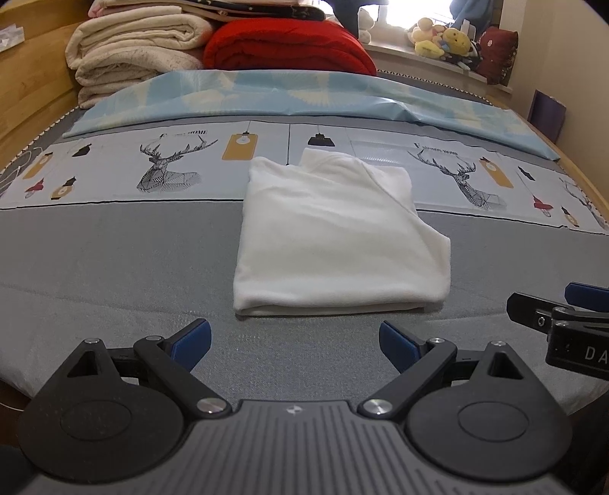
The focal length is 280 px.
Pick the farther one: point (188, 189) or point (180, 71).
Point (180, 71).
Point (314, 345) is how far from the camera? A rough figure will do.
0.27 m.
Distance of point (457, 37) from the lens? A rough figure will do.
1.01 m.
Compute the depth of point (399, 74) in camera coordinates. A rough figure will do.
1.18 m.
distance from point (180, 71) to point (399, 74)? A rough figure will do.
1.08 m.
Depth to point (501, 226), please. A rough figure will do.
0.43 m.
